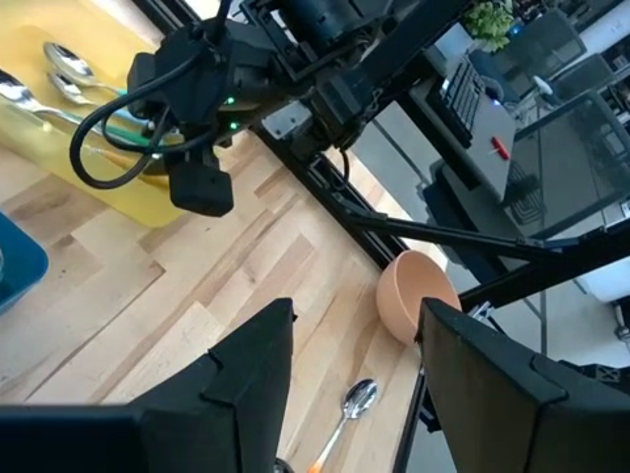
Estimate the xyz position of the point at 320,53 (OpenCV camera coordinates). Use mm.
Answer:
(5, -142, 331)

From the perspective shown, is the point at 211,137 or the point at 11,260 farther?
the point at 211,137

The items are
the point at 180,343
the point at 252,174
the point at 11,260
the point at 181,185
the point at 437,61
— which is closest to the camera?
the point at 11,260

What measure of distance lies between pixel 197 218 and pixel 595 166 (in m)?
1.792

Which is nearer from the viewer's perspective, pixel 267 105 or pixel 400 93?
pixel 267 105

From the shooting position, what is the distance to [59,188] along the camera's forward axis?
420mm

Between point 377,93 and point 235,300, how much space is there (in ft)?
1.074

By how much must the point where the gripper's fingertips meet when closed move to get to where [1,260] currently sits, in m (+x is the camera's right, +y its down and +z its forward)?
(-0.239, -0.002, 0.200)

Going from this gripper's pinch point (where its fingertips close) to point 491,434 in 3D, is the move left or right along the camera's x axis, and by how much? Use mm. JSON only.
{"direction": "right", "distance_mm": 18}

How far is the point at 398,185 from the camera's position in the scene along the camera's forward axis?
2620mm

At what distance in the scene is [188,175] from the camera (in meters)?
0.395

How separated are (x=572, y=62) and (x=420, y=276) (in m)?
3.635

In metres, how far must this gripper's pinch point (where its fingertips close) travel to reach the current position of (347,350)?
0.474

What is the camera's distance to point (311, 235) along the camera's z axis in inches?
24.67

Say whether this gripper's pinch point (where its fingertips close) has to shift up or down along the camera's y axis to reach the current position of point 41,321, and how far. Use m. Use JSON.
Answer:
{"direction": "down", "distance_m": 0.051}

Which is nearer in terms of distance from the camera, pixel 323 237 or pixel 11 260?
pixel 11 260

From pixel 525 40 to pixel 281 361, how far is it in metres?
4.077

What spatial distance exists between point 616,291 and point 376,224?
4203mm

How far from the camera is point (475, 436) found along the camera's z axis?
0.249 feet

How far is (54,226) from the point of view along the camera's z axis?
0.399m

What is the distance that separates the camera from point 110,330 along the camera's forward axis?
388mm

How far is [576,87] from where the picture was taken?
344.8 centimetres

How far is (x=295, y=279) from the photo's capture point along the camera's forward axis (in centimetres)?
56.6

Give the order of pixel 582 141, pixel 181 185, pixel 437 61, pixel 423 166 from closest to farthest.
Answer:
pixel 181 185 → pixel 437 61 → pixel 582 141 → pixel 423 166

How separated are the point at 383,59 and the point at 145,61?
0.981 feet

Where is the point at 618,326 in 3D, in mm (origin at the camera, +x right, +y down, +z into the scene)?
(2893, 857, 3966)

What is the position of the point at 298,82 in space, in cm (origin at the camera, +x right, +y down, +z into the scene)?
(-1.2, -11.8, 32.7)
